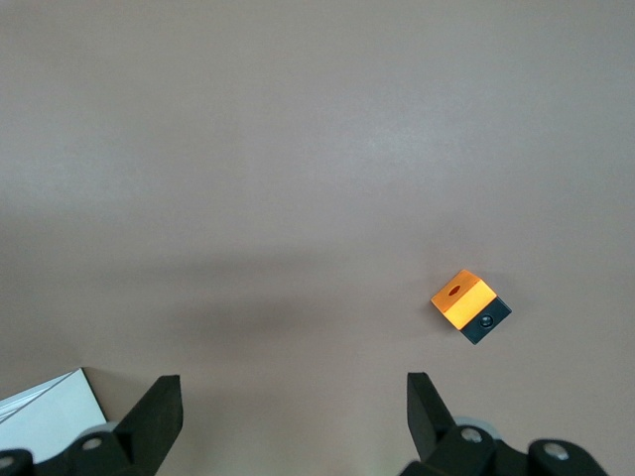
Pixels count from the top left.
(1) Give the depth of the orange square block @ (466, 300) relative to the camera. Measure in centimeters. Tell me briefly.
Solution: The orange square block @ (466, 300) lies at roughly 53.1 centimeters from the camera.
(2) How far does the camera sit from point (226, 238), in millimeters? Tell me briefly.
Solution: Point (226, 238) appears at a camera distance of 605 millimeters.
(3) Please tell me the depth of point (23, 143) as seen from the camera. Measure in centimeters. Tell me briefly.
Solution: Point (23, 143) has a depth from the camera of 59.7 centimeters.
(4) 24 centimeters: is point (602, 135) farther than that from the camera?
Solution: Yes.
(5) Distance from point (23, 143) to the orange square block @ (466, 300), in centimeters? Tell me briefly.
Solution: Measured in 3D, the distance from the orange square block @ (466, 300) to point (23, 143) is 71.3 centimeters.
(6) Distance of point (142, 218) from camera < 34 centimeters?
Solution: No.
